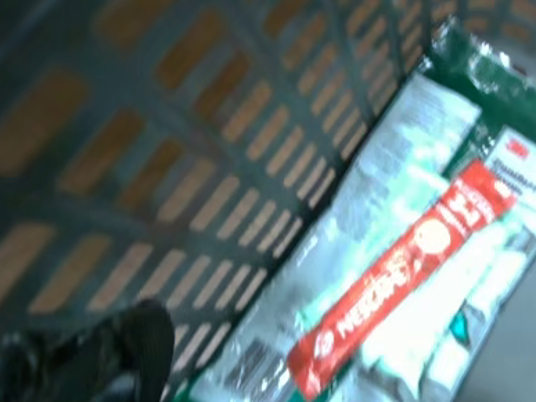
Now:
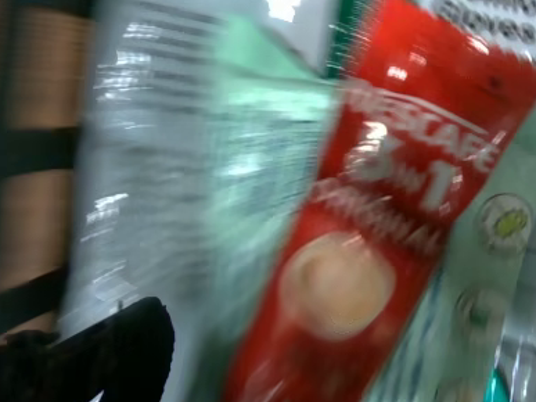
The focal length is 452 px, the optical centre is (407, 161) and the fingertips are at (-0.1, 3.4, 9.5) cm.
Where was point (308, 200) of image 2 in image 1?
[431, 208]
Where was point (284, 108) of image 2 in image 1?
[429, 181]
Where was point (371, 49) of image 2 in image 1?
[466, 172]
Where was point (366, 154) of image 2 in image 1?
[455, 201]
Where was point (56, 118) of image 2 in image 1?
[346, 156]
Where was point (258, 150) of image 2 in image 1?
[416, 190]
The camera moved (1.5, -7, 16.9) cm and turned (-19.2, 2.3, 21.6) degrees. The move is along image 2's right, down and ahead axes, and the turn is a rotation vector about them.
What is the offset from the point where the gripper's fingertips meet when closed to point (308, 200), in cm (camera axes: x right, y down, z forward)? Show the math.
In image 1: (431, 208)
Lens distortion: small
Without the rotation = (431, 208) rotated by (19.2, -2.3, -21.6) degrees = (400, 49)
Disparity in y = 49 - 200 = -151 px
Pixels from centre = 49 - 161 = -112 px
Depth = (focal length * move down - pixels from centre * move ahead) / disparity = (452 * (-7) - (-112) * 16.9) / (-151) = (-3164 - (-1892.8)) / (-151) = -1271.2 / (-151) = 8.4 cm
Right of the camera = (x - centre x) * depth / focal length = (308 - 407) * 8.4 / 452 = -1.8 cm
Down from the camera = (y - centre y) * depth / focal length = (200 - 161) * 8.4 / 452 = 0.7 cm
From the fingertips = (right, down, depth) - fingertips = (-1.8, 0.7, 8.4) - (-0.1, 3.4, 9.5) = (-1.7, -2.7, -1.1) cm
Between the fingers? no
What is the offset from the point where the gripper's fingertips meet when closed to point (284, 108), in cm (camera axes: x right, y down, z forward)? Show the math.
In image 1: (429, 181)
Lens distortion: small
Without the rotation = (429, 181) rotated by (19.2, -2.3, -21.6) degrees = (388, 23)
Disparity in x = 388 - 284 = 104 px
Pixels from centre = 388 - 407 = -19 px
Depth = (focal length * move right - pixels from centre * move ahead) / disparity = (452 * 1.5 - (-19) * 16.9) / 104 = (678 - (-321.1)) / 104 = 999.1 / 104 = 9.6 cm
Right of the camera = (x - centre x) * depth / focal length = (284 - 407) * 9.6 / 452 = -2.6 cm
Down from the camera = (y - centre y) * depth / focal length = (108 - 161) * 9.6 / 452 = -1.1 cm
From the fingertips = (right, down, depth) - fingertips = (-2.6, -1.1, 9.6) - (-0.1, 3.4, 9.5) = (-2.5, -4.5, 0.1) cm
Between the fingers? no
